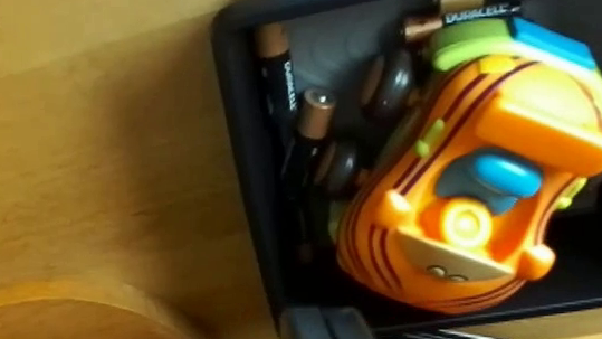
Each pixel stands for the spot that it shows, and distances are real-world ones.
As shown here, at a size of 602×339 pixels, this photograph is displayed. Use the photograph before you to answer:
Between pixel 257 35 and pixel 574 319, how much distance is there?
0.802 ft

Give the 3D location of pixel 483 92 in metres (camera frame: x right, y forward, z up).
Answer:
(0.060, 0.295, 0.025)

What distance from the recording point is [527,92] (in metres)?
0.293

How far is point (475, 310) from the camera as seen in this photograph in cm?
34.4

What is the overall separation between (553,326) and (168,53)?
10.05 inches

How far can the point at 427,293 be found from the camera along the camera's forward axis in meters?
0.336

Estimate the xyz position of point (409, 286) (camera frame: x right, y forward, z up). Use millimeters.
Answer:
(43, 334, -47)

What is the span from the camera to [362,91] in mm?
337

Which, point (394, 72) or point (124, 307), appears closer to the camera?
point (394, 72)

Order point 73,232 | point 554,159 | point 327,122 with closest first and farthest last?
point 554,159, point 327,122, point 73,232

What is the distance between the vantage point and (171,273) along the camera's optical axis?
40.5 centimetres

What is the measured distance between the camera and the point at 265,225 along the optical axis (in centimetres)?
32.9

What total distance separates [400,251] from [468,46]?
0.077 meters

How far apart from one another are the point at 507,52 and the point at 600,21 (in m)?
0.058

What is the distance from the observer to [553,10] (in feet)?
1.104

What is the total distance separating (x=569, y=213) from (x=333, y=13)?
0.509ft

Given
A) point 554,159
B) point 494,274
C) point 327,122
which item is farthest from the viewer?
point 327,122

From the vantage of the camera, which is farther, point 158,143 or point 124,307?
point 124,307

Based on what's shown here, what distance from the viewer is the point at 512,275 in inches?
12.60

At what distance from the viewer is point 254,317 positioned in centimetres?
43.2

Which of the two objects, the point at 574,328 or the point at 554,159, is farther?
the point at 574,328

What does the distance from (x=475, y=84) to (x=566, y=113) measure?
3.1 centimetres

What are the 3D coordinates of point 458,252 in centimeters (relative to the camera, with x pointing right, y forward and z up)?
(5.6, 30.7, -3.1)
